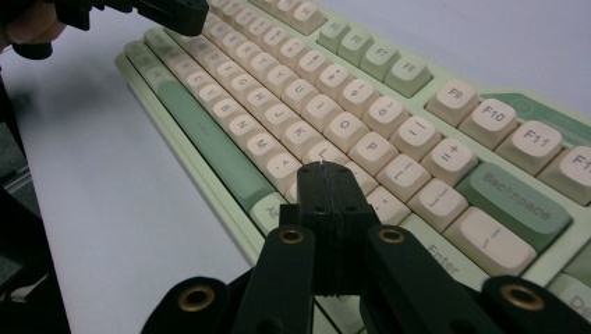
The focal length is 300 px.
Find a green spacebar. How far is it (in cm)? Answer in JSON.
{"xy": [244, 181], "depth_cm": 15.3}
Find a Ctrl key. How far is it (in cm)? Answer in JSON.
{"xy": [573, 292], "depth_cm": 10.1}
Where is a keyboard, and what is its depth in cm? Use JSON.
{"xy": [278, 93], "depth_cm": 18.5}
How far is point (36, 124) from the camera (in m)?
0.25
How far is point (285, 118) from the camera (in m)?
0.17
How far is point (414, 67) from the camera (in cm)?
15.9
